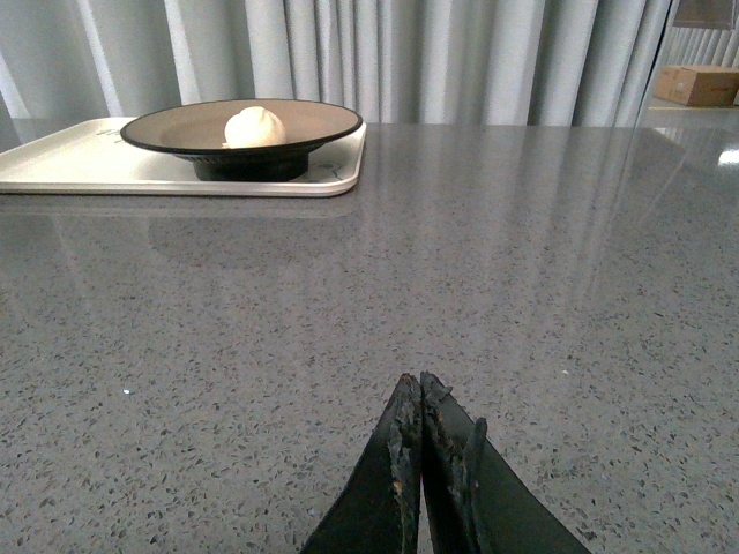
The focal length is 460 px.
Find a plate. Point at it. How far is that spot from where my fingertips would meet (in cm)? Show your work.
Where the fingertips would meet: pixel (405, 385), depth ≈ 10.0 cm
Plate: pixel (186, 132), depth ≈ 47.7 cm
Ahead = object depth - fingertip depth = 47.7 - 10.0 = 37.7 cm
Right of the fingertips ≈ -19.9 cm
Down from the fingertips ≈ -18.0 cm
Total distance = √(ahead² + right² + down²) = √(37.7² + (-19.9)² + (-18.0)²) = 46.3 cm
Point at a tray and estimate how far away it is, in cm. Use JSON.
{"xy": [86, 158], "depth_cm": 50.1}
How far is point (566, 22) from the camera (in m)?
0.614
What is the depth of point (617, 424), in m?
0.187
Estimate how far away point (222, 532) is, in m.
0.147
